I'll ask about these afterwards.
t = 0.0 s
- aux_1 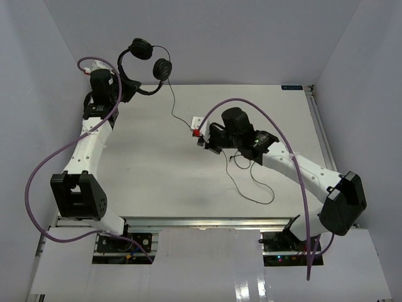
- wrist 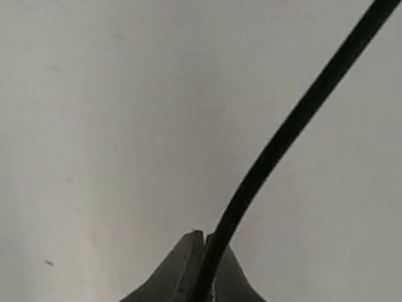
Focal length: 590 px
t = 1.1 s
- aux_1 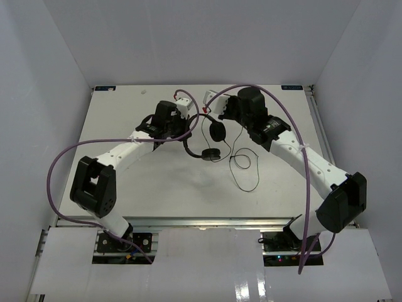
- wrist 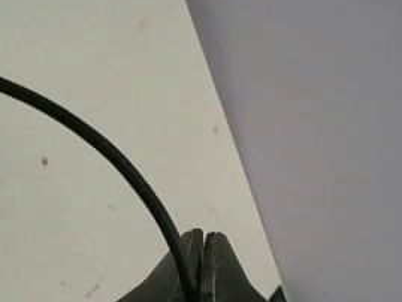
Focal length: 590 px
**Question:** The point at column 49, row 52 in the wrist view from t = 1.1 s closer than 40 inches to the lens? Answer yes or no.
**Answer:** Yes

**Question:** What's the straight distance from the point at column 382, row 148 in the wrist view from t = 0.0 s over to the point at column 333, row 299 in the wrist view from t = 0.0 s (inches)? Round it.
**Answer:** 4

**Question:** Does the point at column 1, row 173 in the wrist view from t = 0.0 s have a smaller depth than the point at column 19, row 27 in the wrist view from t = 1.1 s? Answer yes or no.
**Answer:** Yes

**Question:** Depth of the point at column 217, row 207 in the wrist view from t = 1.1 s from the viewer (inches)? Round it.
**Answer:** 24

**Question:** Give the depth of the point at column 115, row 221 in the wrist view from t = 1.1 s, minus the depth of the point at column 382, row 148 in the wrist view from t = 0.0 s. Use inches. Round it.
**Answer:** 4

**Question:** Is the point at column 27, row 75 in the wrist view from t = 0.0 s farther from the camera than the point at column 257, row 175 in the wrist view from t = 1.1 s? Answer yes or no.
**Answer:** No

